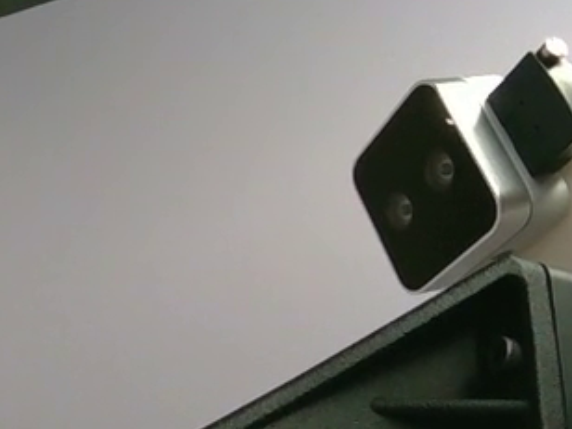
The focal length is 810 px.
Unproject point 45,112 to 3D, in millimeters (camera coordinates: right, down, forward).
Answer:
(-244, -104, 804)

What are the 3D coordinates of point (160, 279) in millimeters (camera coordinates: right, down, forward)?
(-113, 58, 716)

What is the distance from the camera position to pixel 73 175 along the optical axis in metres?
0.77

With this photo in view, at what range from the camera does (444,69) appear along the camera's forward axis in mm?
709

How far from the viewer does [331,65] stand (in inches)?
29.01

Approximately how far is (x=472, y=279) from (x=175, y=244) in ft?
1.92

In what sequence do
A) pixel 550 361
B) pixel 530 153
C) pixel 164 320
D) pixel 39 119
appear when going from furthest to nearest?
pixel 39 119
pixel 164 320
pixel 530 153
pixel 550 361

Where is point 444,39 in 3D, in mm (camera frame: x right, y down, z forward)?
(127, -143, 716)

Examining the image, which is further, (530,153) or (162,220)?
(162,220)

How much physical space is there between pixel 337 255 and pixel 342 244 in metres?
0.01

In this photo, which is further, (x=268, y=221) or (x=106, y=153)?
(x=106, y=153)

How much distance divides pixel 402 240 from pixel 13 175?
0.65 metres

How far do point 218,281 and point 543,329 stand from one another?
564mm

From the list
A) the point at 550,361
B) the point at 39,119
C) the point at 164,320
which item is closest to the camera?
the point at 550,361

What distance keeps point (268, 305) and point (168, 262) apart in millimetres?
102

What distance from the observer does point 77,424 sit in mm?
697

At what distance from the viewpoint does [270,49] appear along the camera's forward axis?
0.76 meters

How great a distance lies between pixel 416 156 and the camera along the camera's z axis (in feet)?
0.68

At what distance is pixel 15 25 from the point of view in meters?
0.85

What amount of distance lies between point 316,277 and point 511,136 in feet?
1.62

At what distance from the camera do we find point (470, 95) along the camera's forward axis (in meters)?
0.20

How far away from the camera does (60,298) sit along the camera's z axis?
2.415ft

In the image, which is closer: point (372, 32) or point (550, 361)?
point (550, 361)
